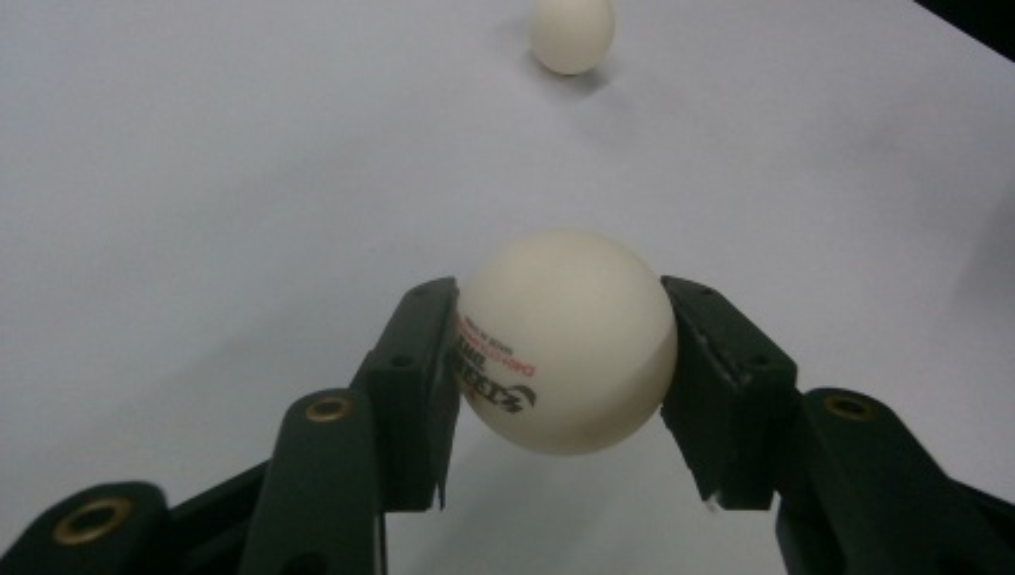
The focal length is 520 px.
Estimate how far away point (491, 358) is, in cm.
7.0
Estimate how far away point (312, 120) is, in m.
0.21
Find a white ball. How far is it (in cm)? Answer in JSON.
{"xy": [566, 346], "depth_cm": 6.7}
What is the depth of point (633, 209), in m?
0.22
